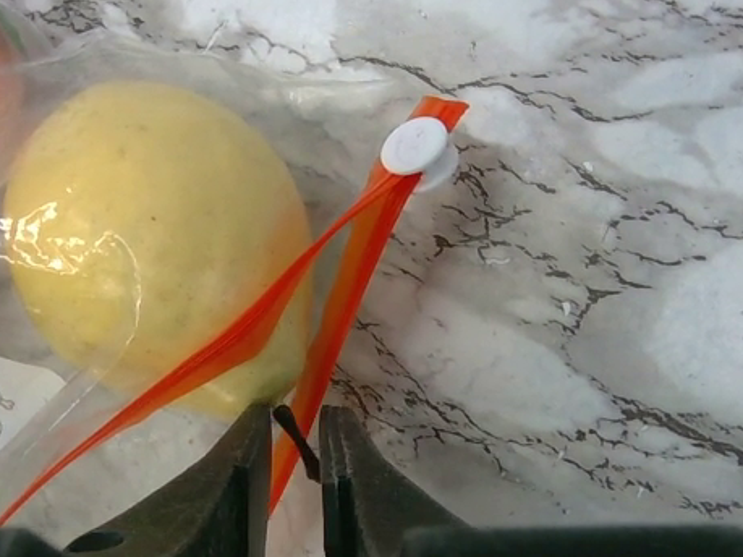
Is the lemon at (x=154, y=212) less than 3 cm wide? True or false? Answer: false
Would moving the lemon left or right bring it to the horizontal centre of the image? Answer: right
